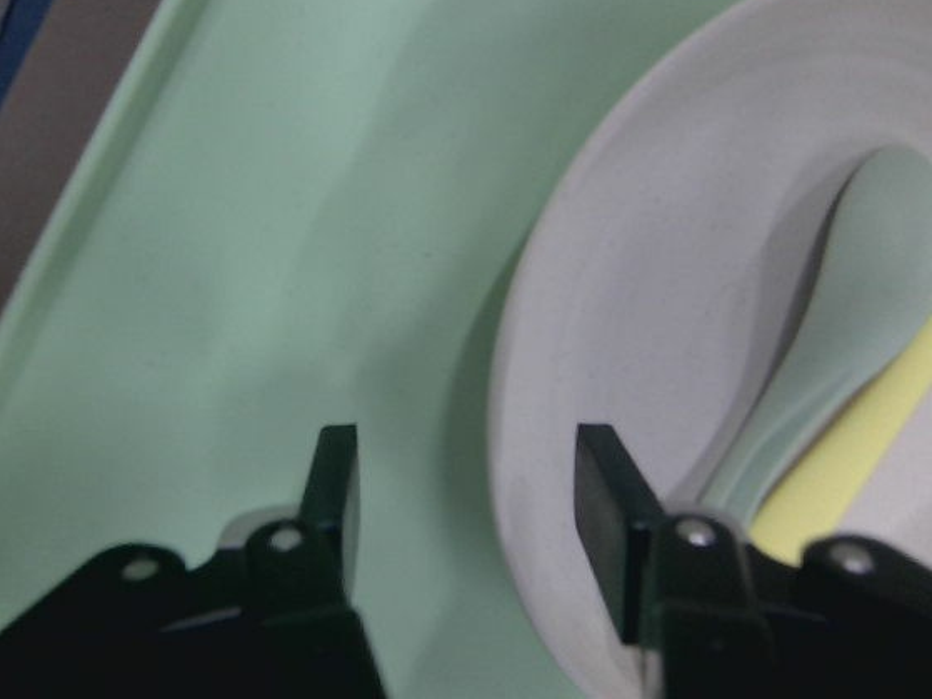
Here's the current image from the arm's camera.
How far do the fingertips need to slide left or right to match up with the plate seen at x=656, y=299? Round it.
Around 2 inches right.

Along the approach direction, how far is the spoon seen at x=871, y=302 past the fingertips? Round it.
About 2 inches.

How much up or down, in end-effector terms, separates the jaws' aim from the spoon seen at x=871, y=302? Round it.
Go 1 inch up.

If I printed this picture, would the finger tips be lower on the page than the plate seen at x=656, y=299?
Yes.

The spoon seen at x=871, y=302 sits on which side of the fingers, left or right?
Right.

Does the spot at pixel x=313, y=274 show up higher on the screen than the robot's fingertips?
Yes.

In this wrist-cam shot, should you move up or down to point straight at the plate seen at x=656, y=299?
Shift up, then it points at the plate seen at x=656, y=299.

